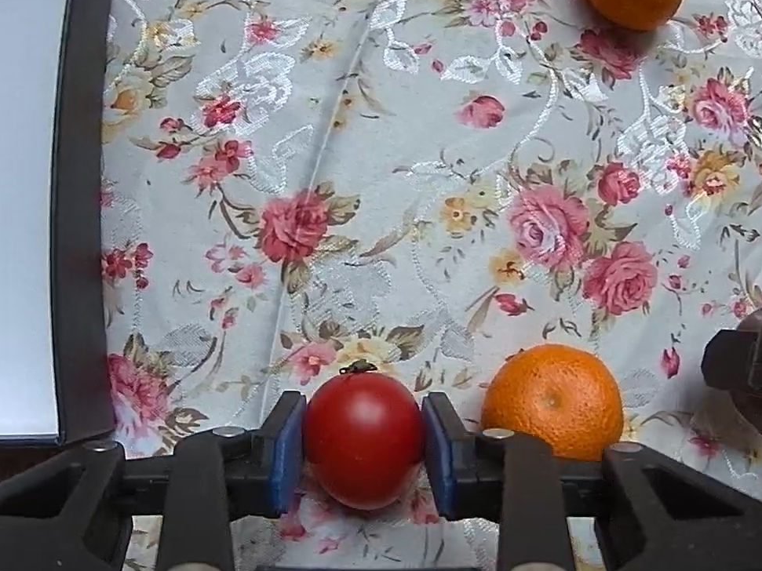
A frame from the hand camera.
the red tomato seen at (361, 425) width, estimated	31 millimeters.
